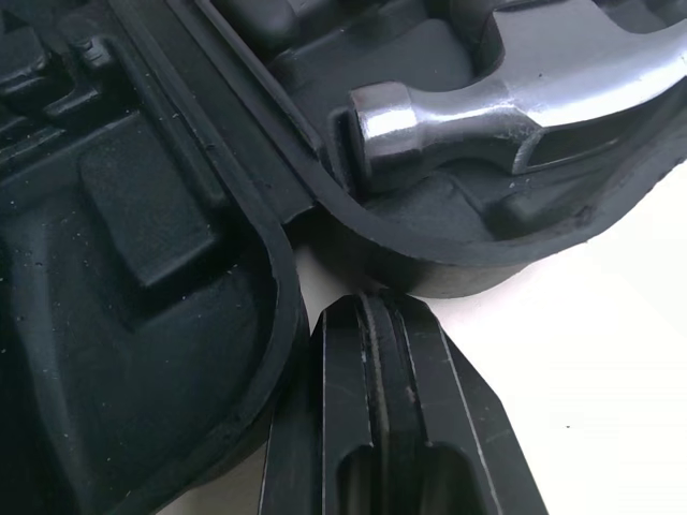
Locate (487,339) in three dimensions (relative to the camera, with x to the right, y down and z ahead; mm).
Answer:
(33, 18, 96)

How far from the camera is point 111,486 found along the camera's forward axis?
0.273 ft

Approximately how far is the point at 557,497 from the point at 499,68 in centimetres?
9.1

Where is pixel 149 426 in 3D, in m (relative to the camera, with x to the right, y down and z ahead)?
(-0.041, 0.035, 0.087)

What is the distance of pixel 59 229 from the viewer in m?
0.106

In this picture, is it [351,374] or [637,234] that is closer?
[351,374]

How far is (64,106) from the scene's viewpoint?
0.116 meters

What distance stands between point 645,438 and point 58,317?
133 millimetres

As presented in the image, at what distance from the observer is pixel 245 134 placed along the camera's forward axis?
0.092m

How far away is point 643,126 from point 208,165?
0.321 ft

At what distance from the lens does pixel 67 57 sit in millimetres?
113

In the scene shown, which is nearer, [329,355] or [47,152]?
[329,355]

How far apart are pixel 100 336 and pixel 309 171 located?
62 mm

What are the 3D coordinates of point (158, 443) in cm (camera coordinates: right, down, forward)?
(-3.8, 3.8, 8.5)

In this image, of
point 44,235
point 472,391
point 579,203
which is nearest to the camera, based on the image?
point 472,391

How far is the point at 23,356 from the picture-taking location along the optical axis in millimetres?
94

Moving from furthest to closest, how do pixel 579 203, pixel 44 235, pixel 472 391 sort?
pixel 44 235
pixel 579 203
pixel 472 391

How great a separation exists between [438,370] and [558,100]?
0.065 metres

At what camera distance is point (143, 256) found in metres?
0.094

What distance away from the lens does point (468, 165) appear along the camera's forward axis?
3.91 inches

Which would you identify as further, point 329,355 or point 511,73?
point 511,73

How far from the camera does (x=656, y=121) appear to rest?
0.091 metres
